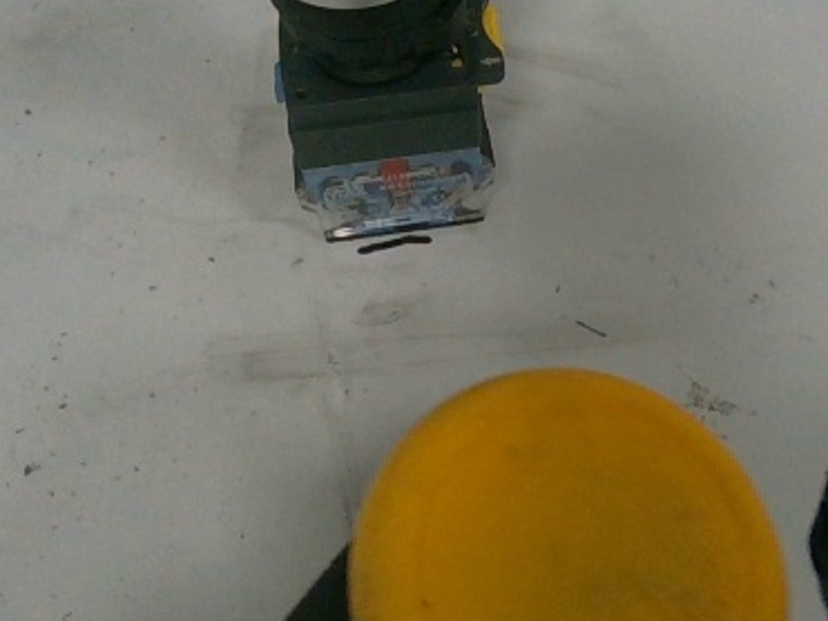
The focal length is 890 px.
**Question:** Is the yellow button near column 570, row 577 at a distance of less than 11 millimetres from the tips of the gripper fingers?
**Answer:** No.

